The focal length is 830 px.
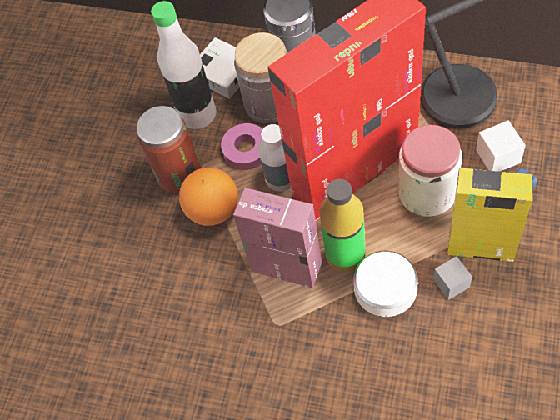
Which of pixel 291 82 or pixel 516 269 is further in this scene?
pixel 516 269

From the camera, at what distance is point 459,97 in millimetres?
1240

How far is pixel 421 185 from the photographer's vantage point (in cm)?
109.3

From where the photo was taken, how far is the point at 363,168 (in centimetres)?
116.2

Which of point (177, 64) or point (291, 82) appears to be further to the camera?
point (177, 64)

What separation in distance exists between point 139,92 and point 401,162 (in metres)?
0.467

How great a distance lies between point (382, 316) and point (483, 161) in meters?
0.285

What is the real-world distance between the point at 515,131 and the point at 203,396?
1.855 feet

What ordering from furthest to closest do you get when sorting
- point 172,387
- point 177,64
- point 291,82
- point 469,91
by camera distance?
point 469,91
point 177,64
point 172,387
point 291,82

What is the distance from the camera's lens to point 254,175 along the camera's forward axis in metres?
1.233

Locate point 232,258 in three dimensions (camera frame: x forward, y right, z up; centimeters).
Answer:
(117.0, -6.7, -6.9)

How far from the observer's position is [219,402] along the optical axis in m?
1.070

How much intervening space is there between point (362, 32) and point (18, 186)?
0.605m

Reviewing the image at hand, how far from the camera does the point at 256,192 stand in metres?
1.025

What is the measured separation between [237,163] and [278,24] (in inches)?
8.51

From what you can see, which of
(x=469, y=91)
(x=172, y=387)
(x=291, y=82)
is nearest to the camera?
(x=291, y=82)

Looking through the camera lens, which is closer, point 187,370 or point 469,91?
point 187,370

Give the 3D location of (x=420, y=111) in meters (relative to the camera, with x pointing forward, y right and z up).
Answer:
(1.258, 0.214, 0.151)

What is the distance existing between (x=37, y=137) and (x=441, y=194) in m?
0.636

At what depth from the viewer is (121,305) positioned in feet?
3.784

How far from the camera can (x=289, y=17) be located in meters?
1.233

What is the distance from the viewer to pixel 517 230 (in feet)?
3.415

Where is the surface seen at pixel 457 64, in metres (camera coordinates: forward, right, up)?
(1.271, 0.275, 0.225)
